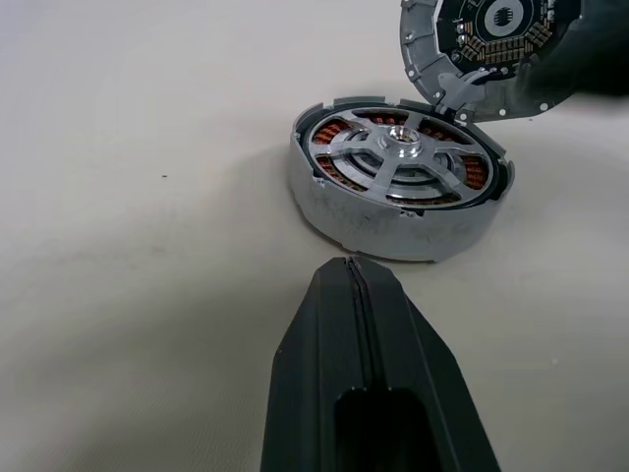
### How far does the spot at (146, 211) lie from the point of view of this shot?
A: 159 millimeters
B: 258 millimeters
A

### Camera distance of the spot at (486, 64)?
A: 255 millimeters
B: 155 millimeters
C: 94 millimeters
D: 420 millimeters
B

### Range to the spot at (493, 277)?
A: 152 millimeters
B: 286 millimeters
A

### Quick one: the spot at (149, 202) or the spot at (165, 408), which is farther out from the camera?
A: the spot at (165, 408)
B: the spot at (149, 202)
B

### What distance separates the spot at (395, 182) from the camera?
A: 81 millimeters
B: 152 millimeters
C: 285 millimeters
B

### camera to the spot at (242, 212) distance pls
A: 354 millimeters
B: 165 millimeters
B

